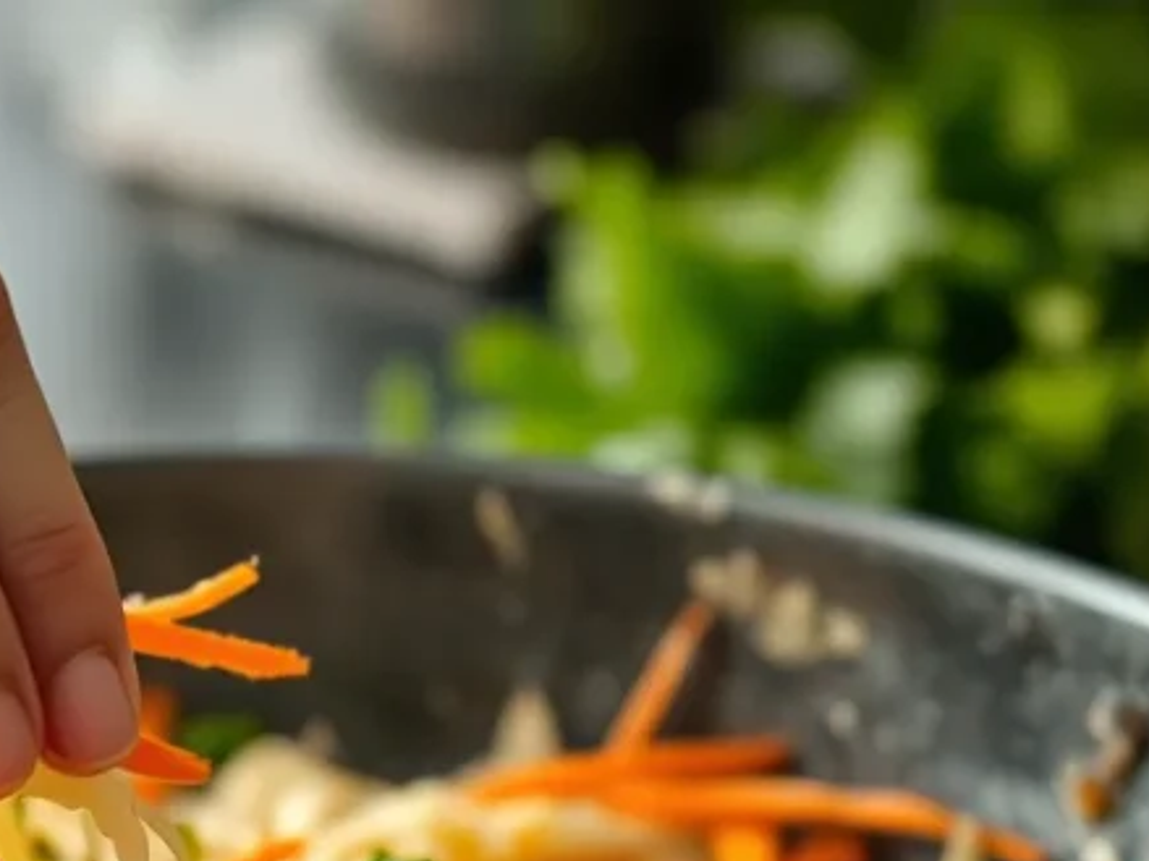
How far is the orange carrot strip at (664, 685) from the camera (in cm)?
60.0
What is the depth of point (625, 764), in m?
0.59
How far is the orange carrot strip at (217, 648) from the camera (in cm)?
49.2
